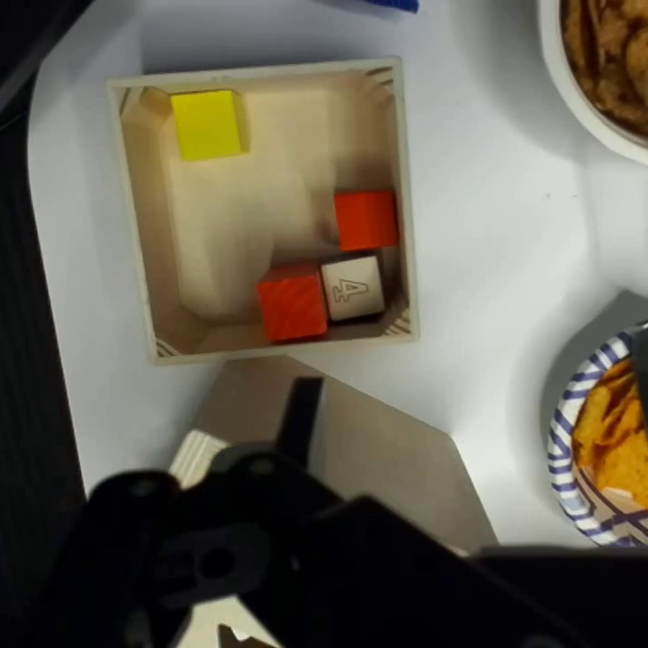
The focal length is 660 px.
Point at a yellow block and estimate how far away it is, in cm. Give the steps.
Location: (206, 124)
Edges: (175, 128), (244, 120)
Size in the image = √((244 − 175)² + (128 − 120)²) = 69 px
Actual size ≈ 3.3 cm
Distance = focal length × actual size / size in the image = 660 × 3.3 / 69 = 31.6 cm
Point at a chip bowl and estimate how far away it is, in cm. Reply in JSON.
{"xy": [562, 442], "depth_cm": 36.5}
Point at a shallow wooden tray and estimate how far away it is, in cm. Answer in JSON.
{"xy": [260, 207], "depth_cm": 36.3}
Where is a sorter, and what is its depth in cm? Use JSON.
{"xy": [378, 451], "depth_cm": 31.7}
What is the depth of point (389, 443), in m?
0.335
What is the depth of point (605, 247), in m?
0.380
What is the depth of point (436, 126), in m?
0.360
